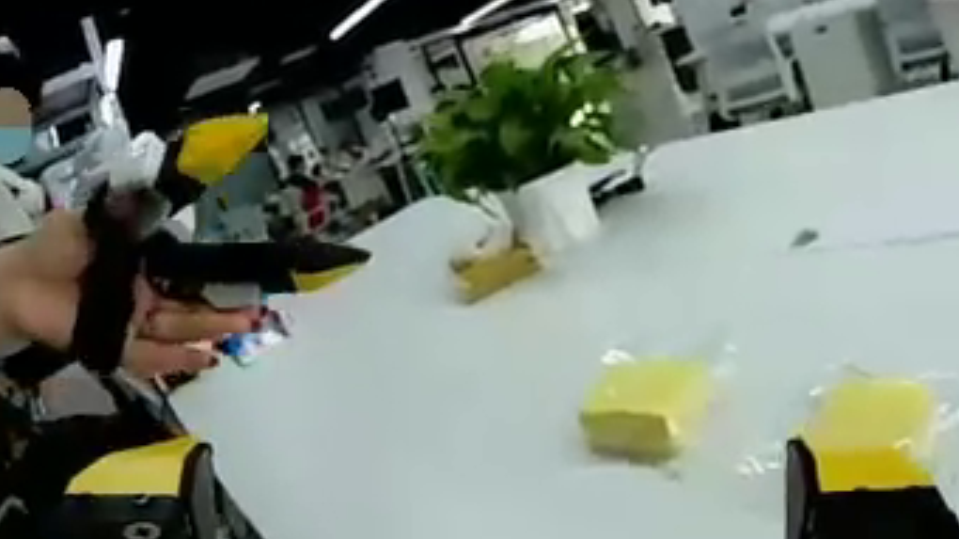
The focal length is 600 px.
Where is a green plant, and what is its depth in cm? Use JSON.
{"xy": [503, 134], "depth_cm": 86.9}
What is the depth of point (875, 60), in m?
2.77
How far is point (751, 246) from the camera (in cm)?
68.5
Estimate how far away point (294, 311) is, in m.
1.37
